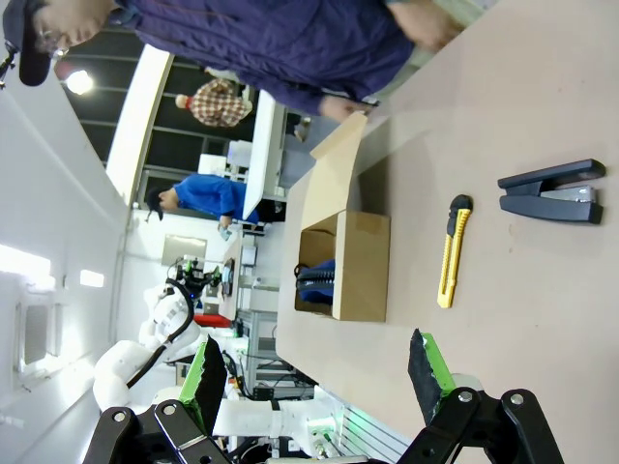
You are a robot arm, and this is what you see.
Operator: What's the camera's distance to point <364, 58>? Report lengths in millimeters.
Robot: 661 mm
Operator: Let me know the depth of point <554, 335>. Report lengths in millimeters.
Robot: 272 mm
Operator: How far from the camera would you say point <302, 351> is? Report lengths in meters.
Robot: 0.952 m
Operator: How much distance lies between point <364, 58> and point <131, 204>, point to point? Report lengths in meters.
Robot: 6.182 m
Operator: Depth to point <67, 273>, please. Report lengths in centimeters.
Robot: 306.2 cm
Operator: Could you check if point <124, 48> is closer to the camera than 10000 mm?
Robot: yes
